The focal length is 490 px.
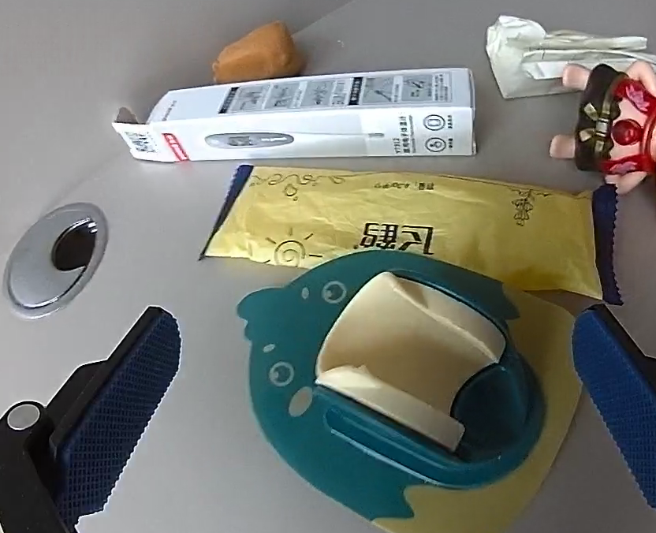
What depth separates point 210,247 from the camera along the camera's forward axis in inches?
7.16

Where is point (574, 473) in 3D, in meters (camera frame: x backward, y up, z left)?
(-0.115, -0.060, -0.066)

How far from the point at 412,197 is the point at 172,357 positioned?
9.4 cm

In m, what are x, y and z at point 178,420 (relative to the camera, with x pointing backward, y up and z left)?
(-0.151, -0.052, 0.050)

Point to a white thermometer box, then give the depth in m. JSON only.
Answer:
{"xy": [313, 115], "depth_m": 0.183}

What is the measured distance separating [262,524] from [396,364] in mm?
70

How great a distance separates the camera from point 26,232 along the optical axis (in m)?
0.22

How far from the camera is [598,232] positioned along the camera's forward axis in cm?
14.2

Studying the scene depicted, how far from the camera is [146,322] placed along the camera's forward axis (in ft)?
0.33

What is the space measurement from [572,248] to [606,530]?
0.09 m

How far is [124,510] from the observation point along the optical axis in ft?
0.44

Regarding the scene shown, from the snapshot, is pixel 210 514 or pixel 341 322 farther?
pixel 210 514

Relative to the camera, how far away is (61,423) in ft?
0.24

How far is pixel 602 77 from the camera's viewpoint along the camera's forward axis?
0.14m

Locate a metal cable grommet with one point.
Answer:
(57, 256)

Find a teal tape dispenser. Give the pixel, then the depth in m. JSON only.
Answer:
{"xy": [398, 386], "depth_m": 0.097}

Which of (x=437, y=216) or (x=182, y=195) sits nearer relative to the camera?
(x=437, y=216)

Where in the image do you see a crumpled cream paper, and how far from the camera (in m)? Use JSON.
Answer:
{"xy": [542, 51], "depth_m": 0.171}

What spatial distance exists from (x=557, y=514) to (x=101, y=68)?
10.21 inches

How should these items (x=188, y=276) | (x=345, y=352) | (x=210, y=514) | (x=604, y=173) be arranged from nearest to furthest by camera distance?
(x=345, y=352), (x=210, y=514), (x=604, y=173), (x=188, y=276)

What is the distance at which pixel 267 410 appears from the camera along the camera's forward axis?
0.469 feet

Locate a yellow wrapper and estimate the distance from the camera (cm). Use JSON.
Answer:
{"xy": [415, 229], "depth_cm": 15.6}
